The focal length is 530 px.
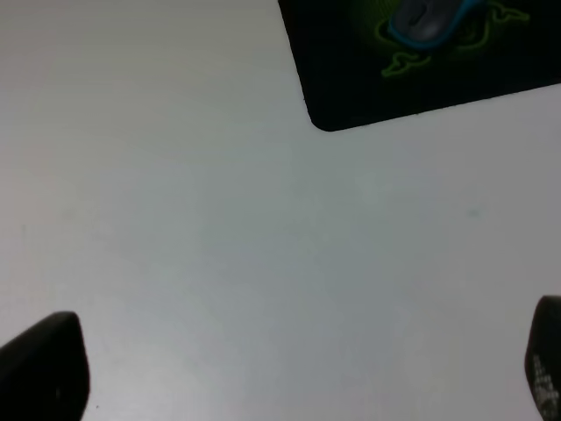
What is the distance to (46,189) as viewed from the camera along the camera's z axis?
443 mm

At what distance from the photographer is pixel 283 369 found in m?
0.350

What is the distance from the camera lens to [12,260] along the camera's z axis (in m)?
0.410

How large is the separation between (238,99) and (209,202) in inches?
4.29

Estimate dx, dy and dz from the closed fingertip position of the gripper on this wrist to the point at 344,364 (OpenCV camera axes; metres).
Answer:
(0.035, 0.068, 0.225)

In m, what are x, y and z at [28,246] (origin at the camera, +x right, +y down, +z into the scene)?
(-0.199, 0.025, 0.416)

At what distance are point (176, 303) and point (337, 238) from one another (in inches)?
4.97

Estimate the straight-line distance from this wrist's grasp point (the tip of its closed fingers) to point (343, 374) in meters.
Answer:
0.235

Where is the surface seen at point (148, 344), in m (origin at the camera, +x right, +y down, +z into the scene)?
(-0.094, 0.089, 0.366)

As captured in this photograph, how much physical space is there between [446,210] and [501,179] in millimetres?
52

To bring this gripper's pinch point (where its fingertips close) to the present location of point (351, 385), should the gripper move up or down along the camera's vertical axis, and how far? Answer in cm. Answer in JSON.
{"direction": "down", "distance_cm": 7.9}

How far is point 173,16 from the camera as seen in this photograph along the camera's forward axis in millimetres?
541

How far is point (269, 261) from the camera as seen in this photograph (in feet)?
1.281

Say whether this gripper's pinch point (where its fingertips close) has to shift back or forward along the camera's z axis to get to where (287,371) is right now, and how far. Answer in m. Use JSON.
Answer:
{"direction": "forward", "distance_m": 0.225}

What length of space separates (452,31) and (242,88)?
0.193 m

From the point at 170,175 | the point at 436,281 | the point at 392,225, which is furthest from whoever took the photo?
the point at 170,175

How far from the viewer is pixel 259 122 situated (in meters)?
0.460

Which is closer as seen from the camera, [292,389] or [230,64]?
[292,389]

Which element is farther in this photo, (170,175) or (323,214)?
(170,175)

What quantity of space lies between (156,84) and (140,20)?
3.69 inches

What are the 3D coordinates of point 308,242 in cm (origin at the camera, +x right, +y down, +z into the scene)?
(1.7, 2.1, 39.5)

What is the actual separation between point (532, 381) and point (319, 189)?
1.066 feet

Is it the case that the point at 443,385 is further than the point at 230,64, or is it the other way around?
the point at 230,64

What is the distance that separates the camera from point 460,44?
484 mm

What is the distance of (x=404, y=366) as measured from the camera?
1.130ft

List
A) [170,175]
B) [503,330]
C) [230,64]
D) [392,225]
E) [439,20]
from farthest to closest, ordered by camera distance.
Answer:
[230,64] → [439,20] → [170,175] → [392,225] → [503,330]

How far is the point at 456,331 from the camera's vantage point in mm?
353
